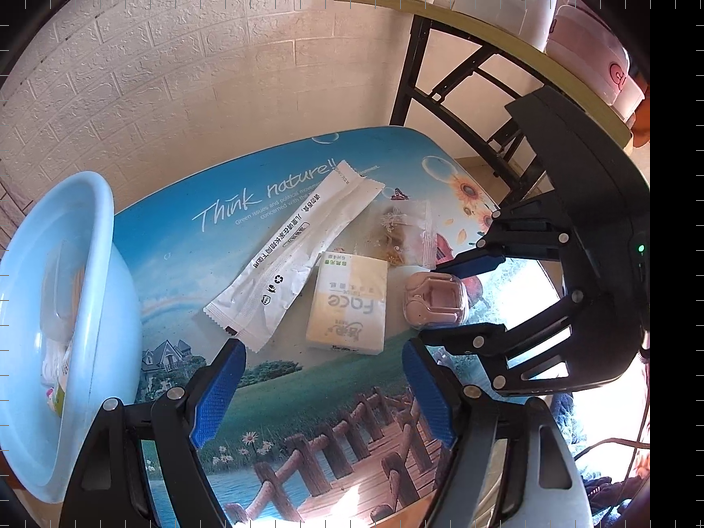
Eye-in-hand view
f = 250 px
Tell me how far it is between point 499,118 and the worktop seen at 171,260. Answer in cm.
Estimated: 133.7 cm.
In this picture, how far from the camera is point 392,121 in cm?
The camera is 57.8 cm from point 392,121.
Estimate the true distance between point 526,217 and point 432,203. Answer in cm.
Around 11.0 cm, point to point.
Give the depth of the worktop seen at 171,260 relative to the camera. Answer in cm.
About 18.8 cm from the camera.
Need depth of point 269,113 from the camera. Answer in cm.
52.0 cm.
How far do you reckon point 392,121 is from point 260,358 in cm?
Somewhere around 67.9 cm.
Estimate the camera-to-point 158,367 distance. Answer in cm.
I'd estimate 14.6 cm.
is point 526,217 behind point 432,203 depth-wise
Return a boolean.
false
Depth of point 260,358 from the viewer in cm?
15.6 cm or so.
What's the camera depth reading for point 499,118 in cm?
Around 78.4 cm.
